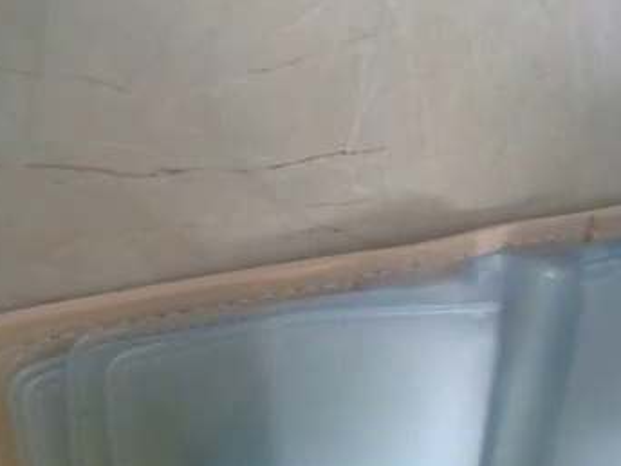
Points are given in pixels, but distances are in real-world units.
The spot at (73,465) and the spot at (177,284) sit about 2.6 cm from each other.
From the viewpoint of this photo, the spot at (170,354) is 8.6 cm away.
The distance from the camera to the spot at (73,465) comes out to 8.4 cm.
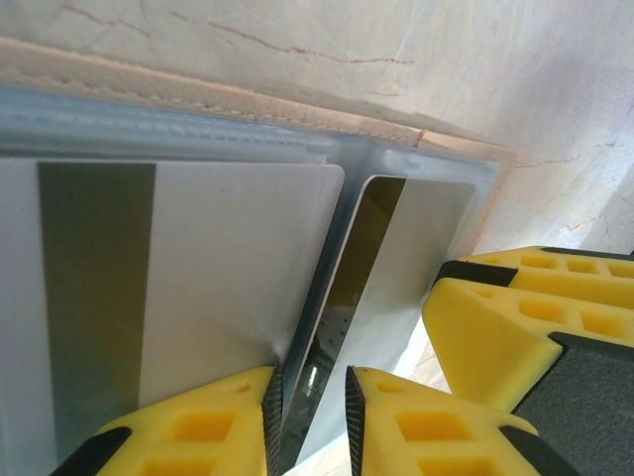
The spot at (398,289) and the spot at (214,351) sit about 6.0 cm from each other.
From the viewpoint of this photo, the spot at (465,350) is 10.2 cm away.
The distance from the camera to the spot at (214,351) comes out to 7.8 cm.
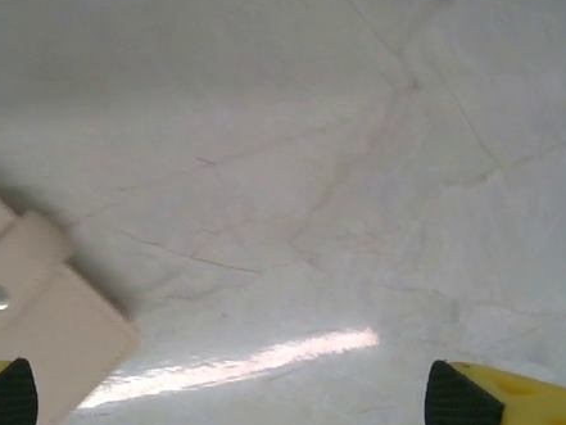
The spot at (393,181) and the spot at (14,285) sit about 16.2 cm from each other.
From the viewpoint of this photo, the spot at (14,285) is 17.5 cm away.
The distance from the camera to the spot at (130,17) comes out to 18.8 cm.
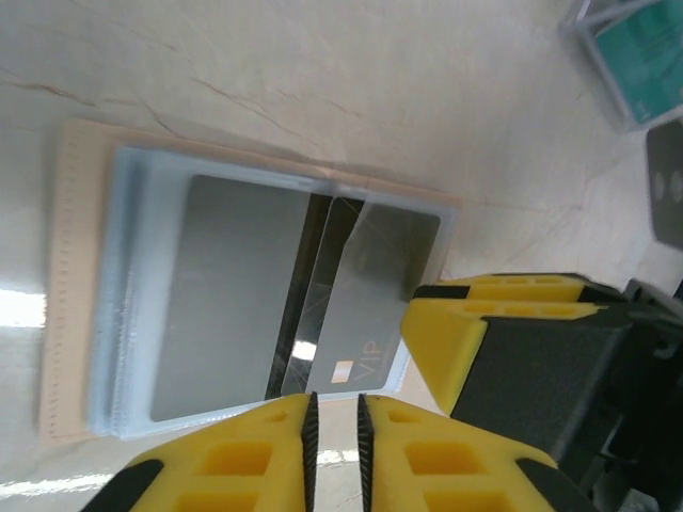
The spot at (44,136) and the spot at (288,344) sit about 10.4 cm from each other.
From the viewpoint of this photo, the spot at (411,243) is 18.2 cm away.
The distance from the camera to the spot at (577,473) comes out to 12.3 cm.
